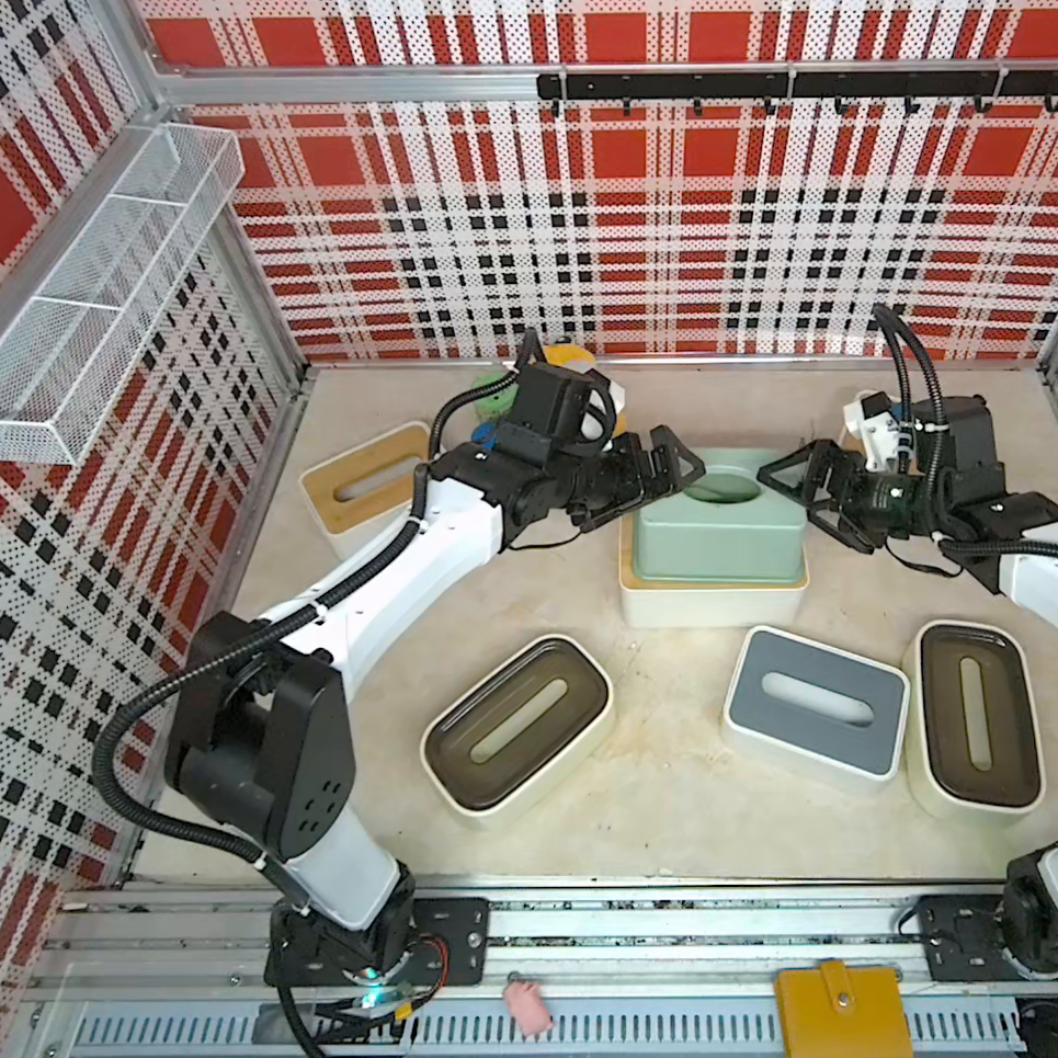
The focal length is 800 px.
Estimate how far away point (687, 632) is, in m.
0.962
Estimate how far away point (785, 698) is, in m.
0.875
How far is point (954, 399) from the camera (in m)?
0.709
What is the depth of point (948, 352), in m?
1.261
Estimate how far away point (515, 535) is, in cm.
64.0
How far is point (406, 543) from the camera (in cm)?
53.3
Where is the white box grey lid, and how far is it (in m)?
(795, 706), 0.874 m
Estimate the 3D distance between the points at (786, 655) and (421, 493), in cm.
48.6
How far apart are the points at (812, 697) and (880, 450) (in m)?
0.285
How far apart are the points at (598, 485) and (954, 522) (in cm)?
30.6
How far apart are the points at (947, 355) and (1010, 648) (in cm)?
54.0
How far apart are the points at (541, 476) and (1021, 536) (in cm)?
36.9
